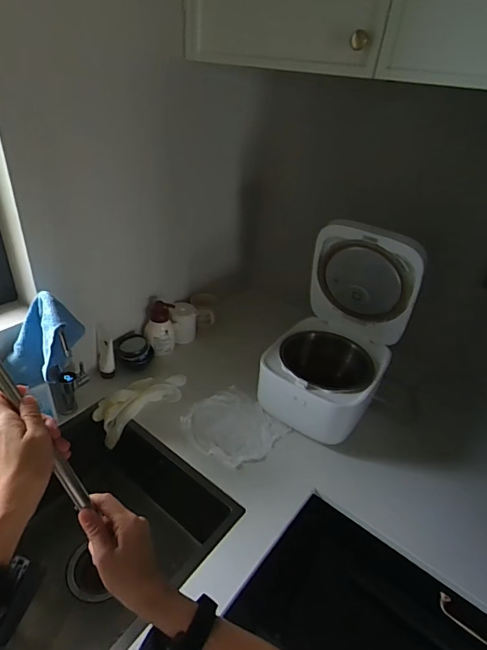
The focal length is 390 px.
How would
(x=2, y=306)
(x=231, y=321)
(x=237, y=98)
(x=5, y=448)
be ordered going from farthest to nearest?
(x=231, y=321), (x=237, y=98), (x=2, y=306), (x=5, y=448)

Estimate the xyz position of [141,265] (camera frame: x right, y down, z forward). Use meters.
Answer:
(-0.281, -0.163, 1.069)

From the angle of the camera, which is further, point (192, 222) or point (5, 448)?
point (192, 222)

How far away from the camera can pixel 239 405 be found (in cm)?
103.6

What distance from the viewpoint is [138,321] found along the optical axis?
1.122m

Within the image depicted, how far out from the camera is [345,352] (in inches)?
39.11

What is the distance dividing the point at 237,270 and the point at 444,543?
3.253 ft

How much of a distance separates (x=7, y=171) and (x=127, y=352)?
0.510 metres

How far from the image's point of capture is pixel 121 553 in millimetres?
419

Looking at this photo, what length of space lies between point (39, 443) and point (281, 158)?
1031 mm

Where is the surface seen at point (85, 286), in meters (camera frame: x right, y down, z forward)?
(-0.384, -0.092, 0.939)

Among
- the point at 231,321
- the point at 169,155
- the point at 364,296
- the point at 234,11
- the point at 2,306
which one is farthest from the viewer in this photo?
the point at 231,321

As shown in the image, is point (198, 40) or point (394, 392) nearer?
point (198, 40)

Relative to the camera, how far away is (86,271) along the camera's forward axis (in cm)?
92.9

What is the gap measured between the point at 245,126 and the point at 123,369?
2.680 feet

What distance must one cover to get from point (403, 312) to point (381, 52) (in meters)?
0.528

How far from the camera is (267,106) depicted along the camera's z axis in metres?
1.124

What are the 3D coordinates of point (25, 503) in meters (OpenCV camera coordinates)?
(-0.214, 0.175, 0.372)

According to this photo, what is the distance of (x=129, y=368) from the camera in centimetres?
109.8

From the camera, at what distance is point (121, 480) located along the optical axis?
3.484ft

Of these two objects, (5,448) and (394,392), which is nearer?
(5,448)

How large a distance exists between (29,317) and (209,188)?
80.0cm

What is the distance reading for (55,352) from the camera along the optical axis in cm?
68.5
